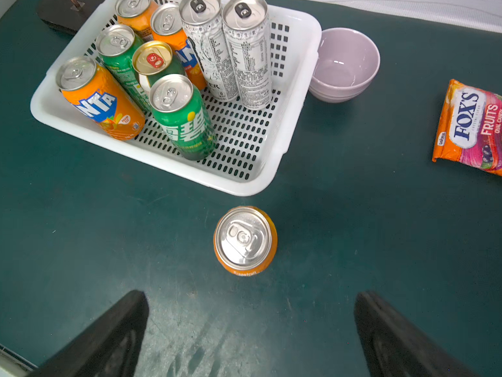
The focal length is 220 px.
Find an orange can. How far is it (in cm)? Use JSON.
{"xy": [90, 88], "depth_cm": 28.6}
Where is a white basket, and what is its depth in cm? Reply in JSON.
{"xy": [254, 134], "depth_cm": 37.6}
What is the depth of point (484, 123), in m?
0.323
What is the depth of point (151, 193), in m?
0.361
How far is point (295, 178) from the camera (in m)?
0.350
